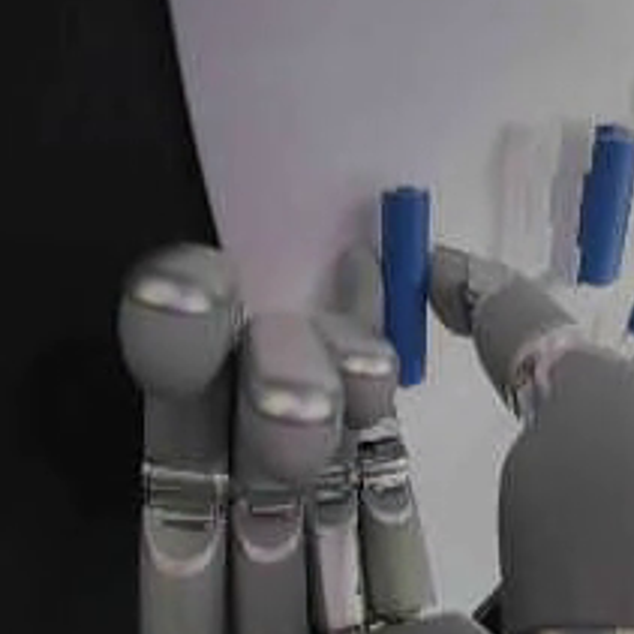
The point at [368, 205] sits 126 mm from the camera.
The distance separating the point at [85, 473] and the small blue cylindrical peg at [407, 280] is roughly 112 mm.
A straight line from the point at [368, 205] to the point at [253, 214] would be 36 mm long.
The small blue cylindrical peg at [407, 280] is at a depth of 122 mm.
Comparing how far the point at [599, 133] and the point at [88, 461] are from the camera, the nearer is the point at [88, 461].
The depth of the point at [437, 220] is 140 mm.
Measured from the camera, the point at [563, 82] sits behind the point at [85, 473] by 26 mm.
